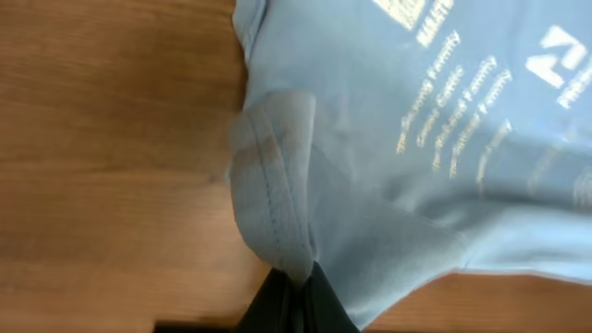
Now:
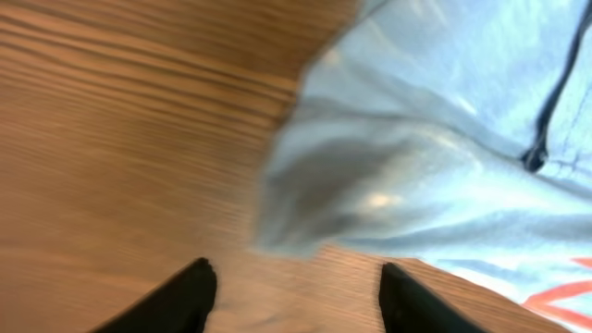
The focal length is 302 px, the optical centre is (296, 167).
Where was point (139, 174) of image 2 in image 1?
[136, 75]
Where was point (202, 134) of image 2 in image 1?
[182, 35]
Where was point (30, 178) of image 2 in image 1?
[44, 93]
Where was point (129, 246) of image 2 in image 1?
[131, 142]
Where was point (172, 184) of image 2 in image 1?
[163, 79]
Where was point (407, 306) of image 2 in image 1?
on the gripper
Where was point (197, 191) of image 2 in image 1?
[182, 83]
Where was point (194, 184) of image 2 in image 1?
[180, 77]
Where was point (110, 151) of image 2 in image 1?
[112, 58]
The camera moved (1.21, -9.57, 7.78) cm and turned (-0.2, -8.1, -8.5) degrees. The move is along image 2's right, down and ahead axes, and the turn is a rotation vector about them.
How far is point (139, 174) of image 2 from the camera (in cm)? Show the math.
Match in image 1: (136, 75)
Lens distortion: small
Without the rotation = (136, 75) rotated by (0.2, 8.1, 8.5) degrees = (201, 61)
Parallax in y = 61 − 174 = -113 px
Pixels from centre = 61 − 167 = -106 px
Depth = (focal length × move down − pixels from centre × move ahead) ÷ parallax = (302 × (-9.57) − (-106) × 7.78) ÷ (-113) = (-2890.14 − (-824.68)) ÷ (-113) = -2065.46 ÷ (-113) = 18.3 cm
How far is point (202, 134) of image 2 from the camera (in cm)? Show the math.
Match in image 1: (182, 35)
Lens distortion: small
Without the rotation = (182, 35) rotated by (0.2, 8.1, 8.5) degrees = (248, 27)
Parallax in y = 27 − 134 = -107 px
Pixels from centre = 27 − 167 = -140 px
Depth = (focal length × move down − pixels from centre × move ahead) ÷ parallax = (302 × (-9.57) − (-140) × 7.78) ÷ (-107) = (-2890.14 − (-1089.2)) ÷ (-107) = -1800.94 ÷ (-107) = 16.8 cm
